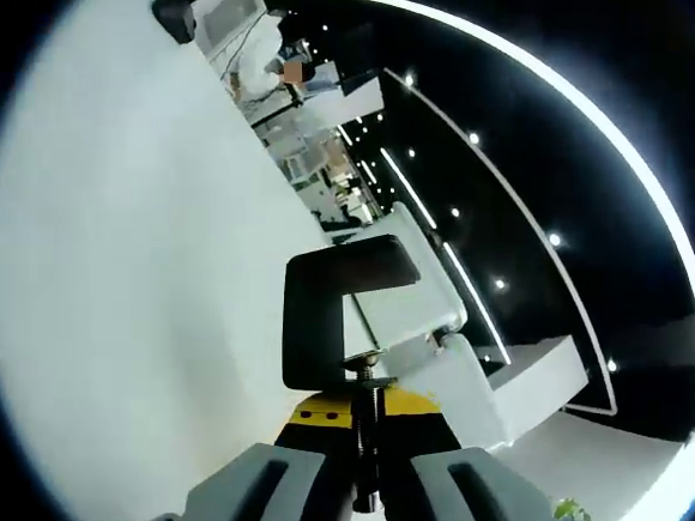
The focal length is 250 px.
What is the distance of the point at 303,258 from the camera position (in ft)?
0.342

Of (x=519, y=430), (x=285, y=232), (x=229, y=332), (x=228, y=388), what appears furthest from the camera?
(x=519, y=430)

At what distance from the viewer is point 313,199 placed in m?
2.932

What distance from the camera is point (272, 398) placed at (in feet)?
0.467

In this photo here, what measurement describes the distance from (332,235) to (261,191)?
175.1 cm

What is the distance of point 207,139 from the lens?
223mm

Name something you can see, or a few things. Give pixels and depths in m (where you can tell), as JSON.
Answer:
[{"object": "black C-clamp fixture", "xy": [337, 317], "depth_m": 0.130}, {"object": "white desk", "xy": [121, 288]}]

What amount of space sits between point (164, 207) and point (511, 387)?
9.884 feet

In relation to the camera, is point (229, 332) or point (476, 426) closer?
point (229, 332)

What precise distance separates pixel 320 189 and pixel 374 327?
2.515 metres

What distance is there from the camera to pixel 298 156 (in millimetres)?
3110

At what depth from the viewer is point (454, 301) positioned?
25.45 inches

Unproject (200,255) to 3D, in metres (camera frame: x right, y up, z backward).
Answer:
(-0.096, 0.003, -0.146)

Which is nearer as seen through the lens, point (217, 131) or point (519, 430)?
point (217, 131)

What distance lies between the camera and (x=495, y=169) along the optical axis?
2500mm

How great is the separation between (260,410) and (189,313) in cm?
6.8

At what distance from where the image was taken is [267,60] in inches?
38.10

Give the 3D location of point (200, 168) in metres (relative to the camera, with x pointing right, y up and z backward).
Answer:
(-0.132, 0.081, -0.188)
